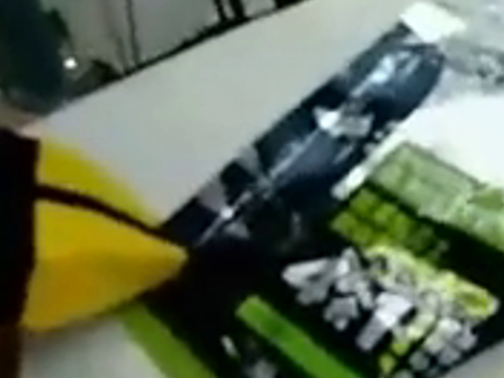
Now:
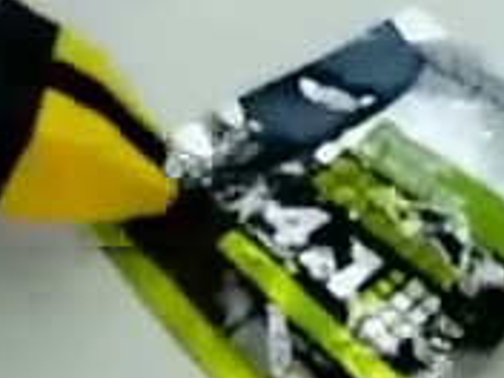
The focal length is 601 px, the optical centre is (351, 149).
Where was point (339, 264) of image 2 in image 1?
moved
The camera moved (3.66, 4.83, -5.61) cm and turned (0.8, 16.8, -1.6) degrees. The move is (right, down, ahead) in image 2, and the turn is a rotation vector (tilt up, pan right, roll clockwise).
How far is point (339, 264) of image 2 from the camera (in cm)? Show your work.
Match in image 1: it moved, so can't triangulate
Estimated depth ≈ 16.1 cm
